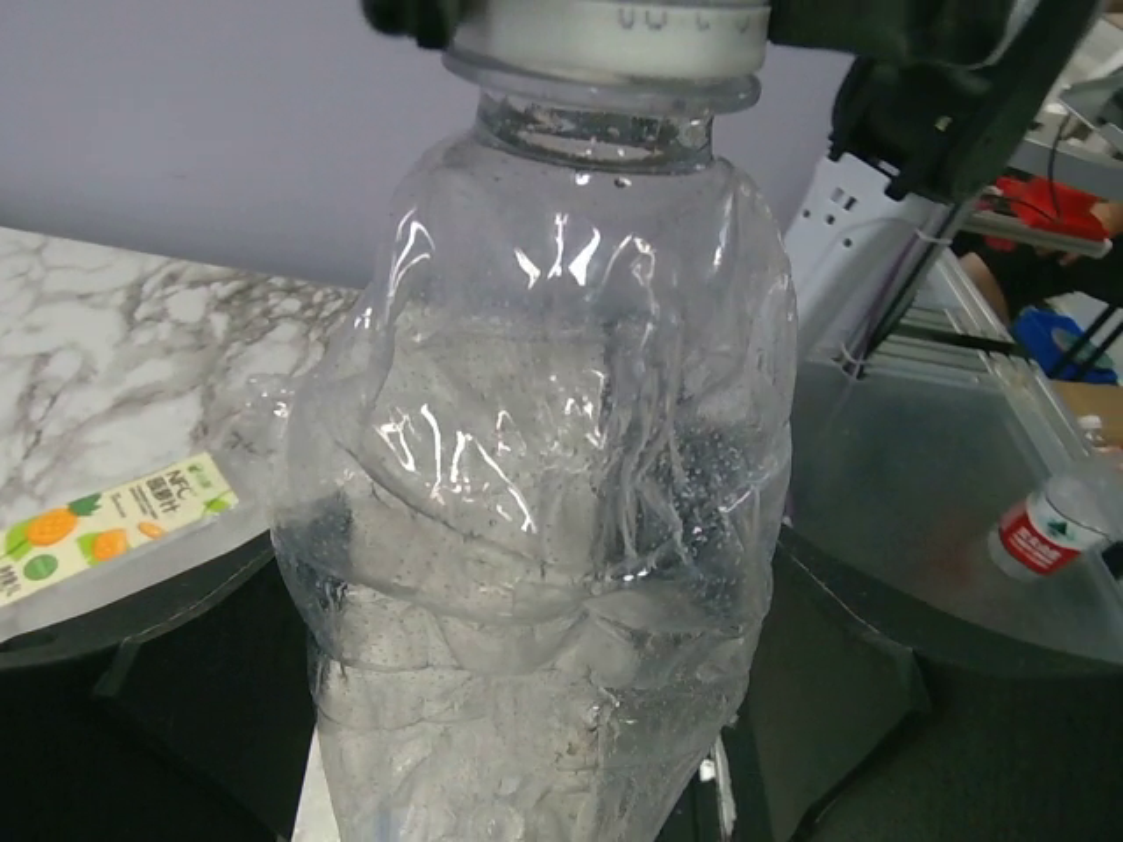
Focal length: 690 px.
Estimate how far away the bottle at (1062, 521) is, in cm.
60.2
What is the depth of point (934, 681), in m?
0.064
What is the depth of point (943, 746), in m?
0.062
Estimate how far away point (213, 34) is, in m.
0.626
